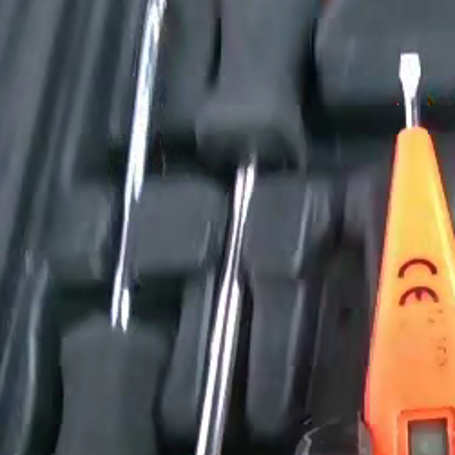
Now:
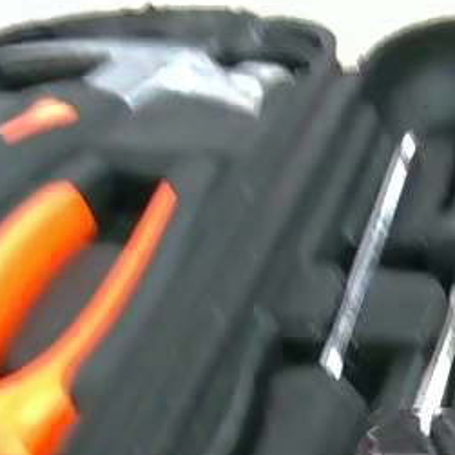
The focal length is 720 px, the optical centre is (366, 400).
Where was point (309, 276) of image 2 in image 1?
[76, 204]
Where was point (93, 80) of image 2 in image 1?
out of view
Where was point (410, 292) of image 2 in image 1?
[187, 205]
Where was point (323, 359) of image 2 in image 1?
[109, 301]
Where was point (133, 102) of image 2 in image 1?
out of view
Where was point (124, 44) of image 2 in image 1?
out of view
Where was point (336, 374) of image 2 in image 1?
[124, 316]
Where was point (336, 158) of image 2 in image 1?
[76, 38]
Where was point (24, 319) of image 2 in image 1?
out of view
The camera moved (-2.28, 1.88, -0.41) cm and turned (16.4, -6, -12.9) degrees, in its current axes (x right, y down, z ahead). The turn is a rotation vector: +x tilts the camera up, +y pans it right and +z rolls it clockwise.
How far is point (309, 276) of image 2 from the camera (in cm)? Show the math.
Same point in image 1: (76, 204)
Lens distortion: small
With the camera's turn undone = (76, 204) rotated by (-16.4, 6, 12.9) degrees = (195, 369)
Disparity in x = 195 − 309 = -114 px
Pixels from centre = 195 − 366 = -171 px
Depth = (focal length × move right − pixels from centre × move ahead) ÷ disparity = (720 × (-2.28) − (-171) × (-0.41)) ÷ (-114) = (-1641.6 − 70.11) ÷ (-114) = -1711.71 ÷ (-114) = 15.0 cm
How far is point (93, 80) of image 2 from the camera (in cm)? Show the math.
Same point in image 1: out of view, so can't triangulate
Estimated depth ≈ 20.8 cm
